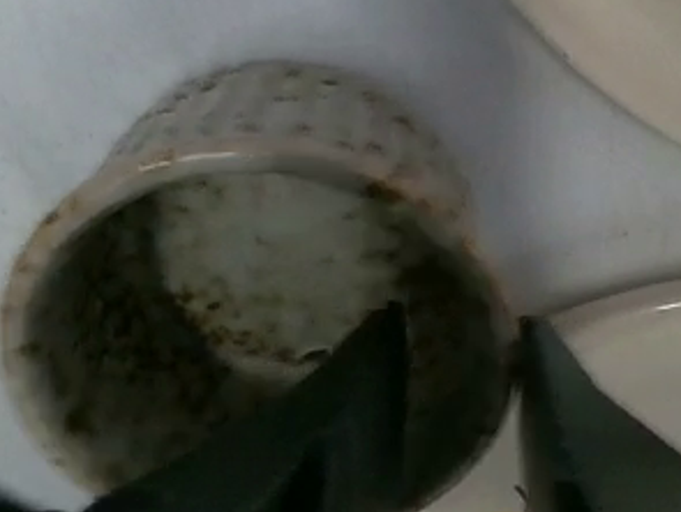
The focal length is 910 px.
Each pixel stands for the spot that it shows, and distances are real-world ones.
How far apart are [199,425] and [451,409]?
0.04 metres

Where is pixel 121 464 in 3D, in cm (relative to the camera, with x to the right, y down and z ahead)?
(-3.2, 3.1, 14.3)

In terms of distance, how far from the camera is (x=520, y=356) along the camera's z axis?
0.431 feet

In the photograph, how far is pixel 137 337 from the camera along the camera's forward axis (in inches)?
6.00

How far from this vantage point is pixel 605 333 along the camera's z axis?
0.550ft

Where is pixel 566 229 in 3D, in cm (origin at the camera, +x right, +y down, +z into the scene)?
(4.2, -0.5, 16.3)

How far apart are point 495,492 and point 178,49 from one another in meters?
0.11

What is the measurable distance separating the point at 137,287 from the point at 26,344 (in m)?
0.03

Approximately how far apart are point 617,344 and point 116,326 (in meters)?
0.09

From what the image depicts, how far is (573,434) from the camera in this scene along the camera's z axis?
93mm

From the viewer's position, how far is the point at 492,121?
152 millimetres

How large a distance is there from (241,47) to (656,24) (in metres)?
0.07

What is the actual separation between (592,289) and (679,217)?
0.071ft

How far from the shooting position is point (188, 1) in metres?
0.15

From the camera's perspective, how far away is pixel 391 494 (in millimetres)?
135

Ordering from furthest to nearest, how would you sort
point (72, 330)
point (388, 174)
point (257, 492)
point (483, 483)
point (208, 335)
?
point (483, 483) > point (208, 335) > point (72, 330) > point (388, 174) > point (257, 492)

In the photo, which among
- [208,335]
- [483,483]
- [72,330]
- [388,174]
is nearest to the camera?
[388,174]

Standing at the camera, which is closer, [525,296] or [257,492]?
[257,492]

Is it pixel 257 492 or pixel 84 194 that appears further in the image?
pixel 84 194

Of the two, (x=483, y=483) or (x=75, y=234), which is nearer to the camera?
(x=75, y=234)

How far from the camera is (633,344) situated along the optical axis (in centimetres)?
16.9

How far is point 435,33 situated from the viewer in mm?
145

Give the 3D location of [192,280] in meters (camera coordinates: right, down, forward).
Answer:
(-0.024, 0.004, 0.157)
